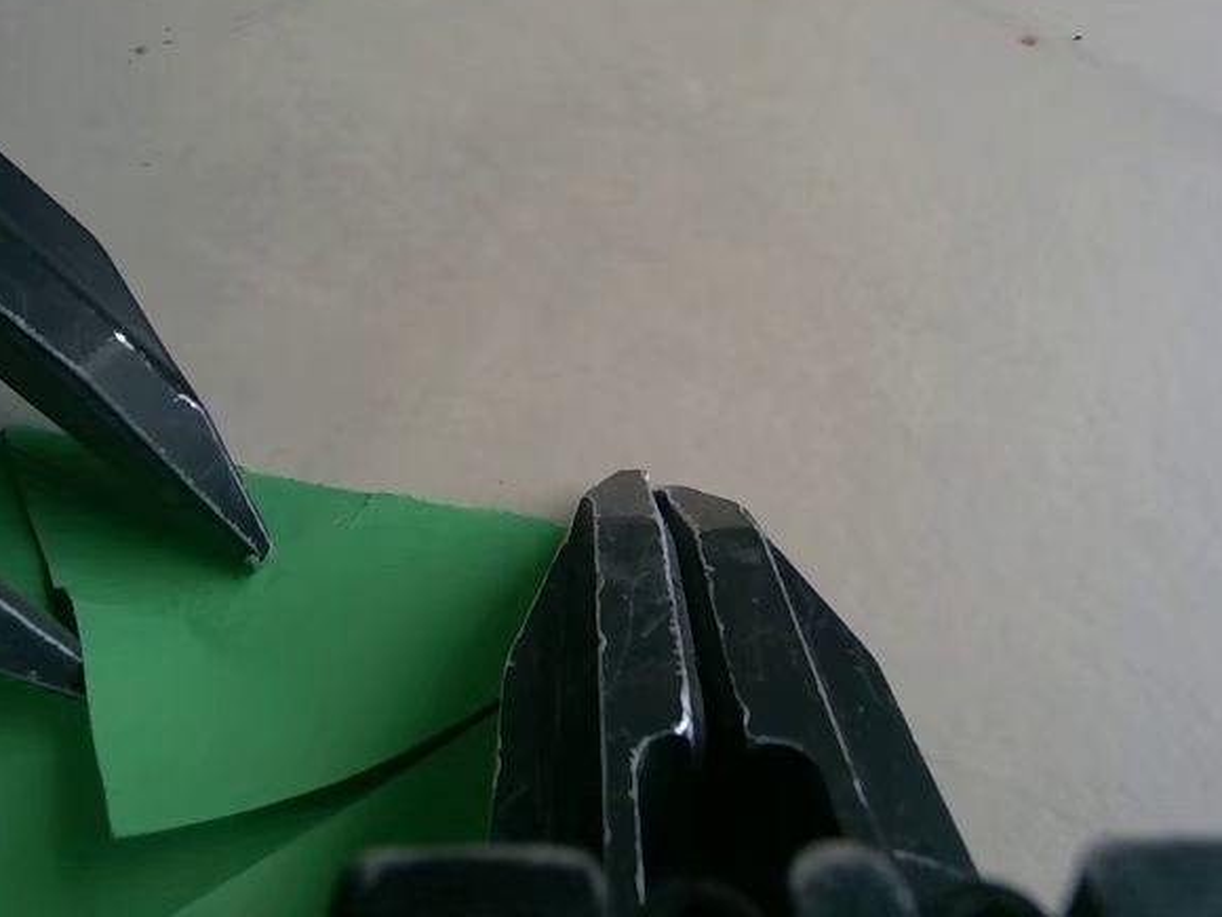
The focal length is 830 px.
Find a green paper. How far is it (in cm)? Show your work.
Location: (243, 694)
Opposite edges: (228, 814), (286, 480)
Apparent span = sqrt((286 - 228)^2 + (814 - 480)^2) = 339 px
True span: about 3.9 cm
Depth = focal length * true span / apparent span = 830 * 3.9 / 339 = 9.5 cm
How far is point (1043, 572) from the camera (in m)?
0.098
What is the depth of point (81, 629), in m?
0.091
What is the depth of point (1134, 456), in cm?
10.7
